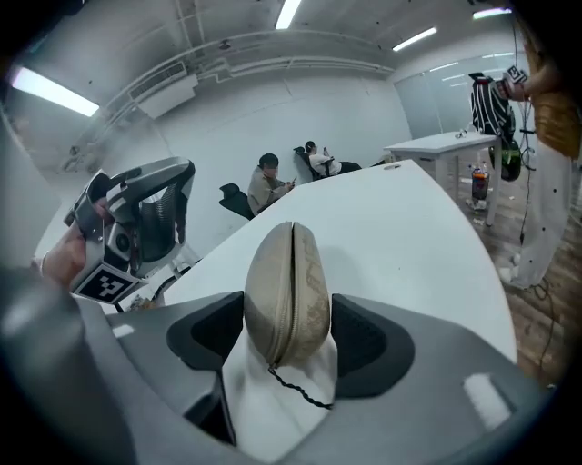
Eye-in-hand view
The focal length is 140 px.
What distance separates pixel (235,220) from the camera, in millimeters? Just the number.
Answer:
2451
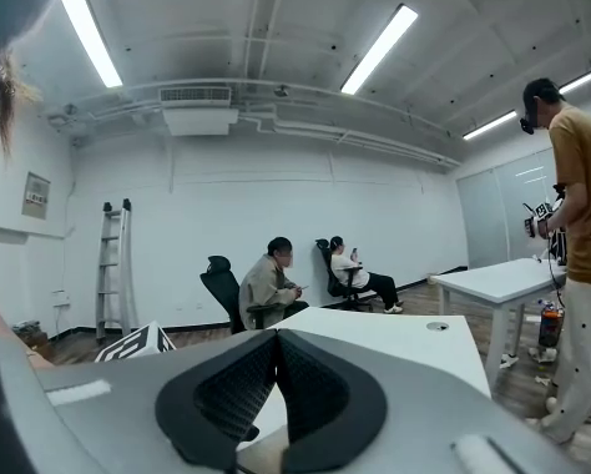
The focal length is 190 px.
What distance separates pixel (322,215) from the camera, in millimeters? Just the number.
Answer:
2881
